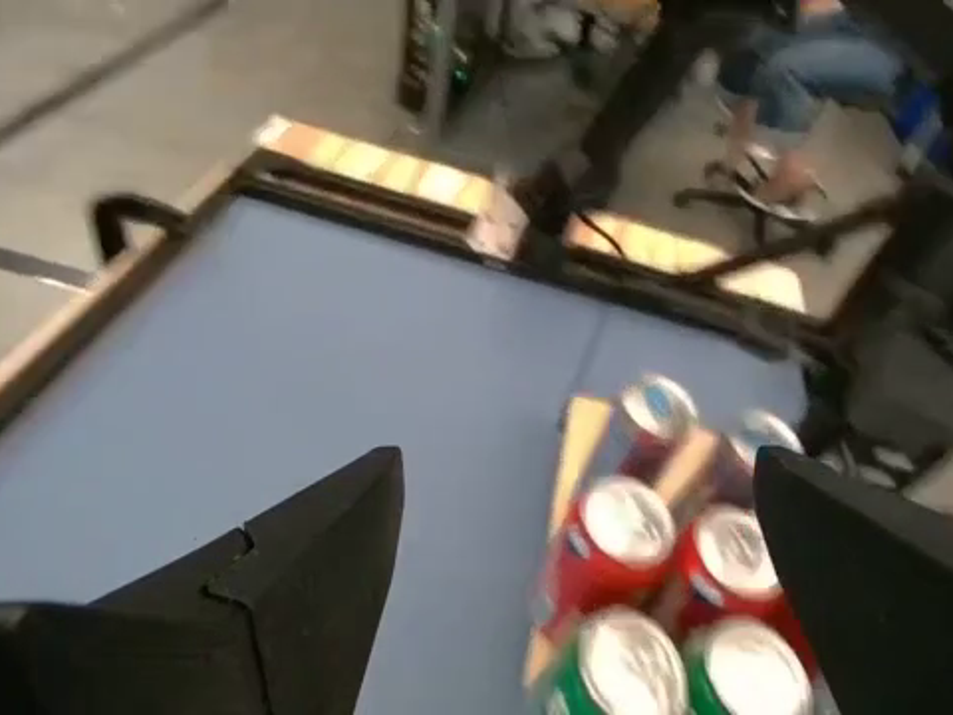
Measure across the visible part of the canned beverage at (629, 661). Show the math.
True size ≈ 6.1 cm
Opposite edges: (558, 661), (680, 661)
Size in the image = 680 - 558 = 122 px
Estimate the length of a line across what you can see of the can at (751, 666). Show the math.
True size ≈ 6.3 cm
Opposite edges: (685, 666), (801, 666)
Size in the image = 801 - 685 = 116 px
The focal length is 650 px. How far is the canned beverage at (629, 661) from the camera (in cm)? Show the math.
Depth = focal length * true size / size in the image = 650 * 6.1 / 122 = 32.5 cm
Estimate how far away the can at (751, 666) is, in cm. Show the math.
Depth = focal length * true size / size in the image = 650 * 6.3 / 116 = 35.3 cm
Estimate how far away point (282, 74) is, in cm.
259.2
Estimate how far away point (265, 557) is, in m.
0.068
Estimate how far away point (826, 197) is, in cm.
265.1
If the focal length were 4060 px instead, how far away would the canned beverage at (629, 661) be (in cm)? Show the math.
Depth = focal length * true size / size in the image = 4060 * 6.1 / 122 = 203.0 cm
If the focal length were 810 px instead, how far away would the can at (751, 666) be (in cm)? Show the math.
Depth = focal length * true size / size in the image = 810 * 6.3 / 116 = 44.0 cm
